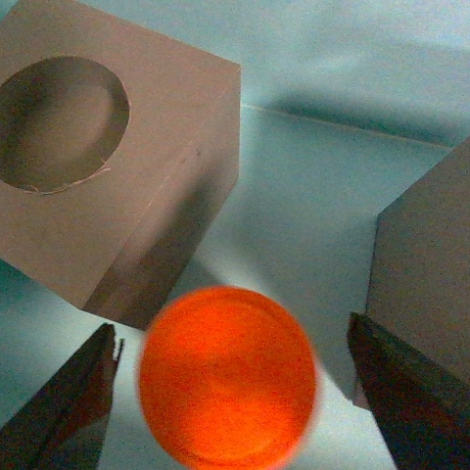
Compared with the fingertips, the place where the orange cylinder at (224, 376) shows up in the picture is lower.
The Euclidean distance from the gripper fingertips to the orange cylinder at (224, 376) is 1.3 cm.
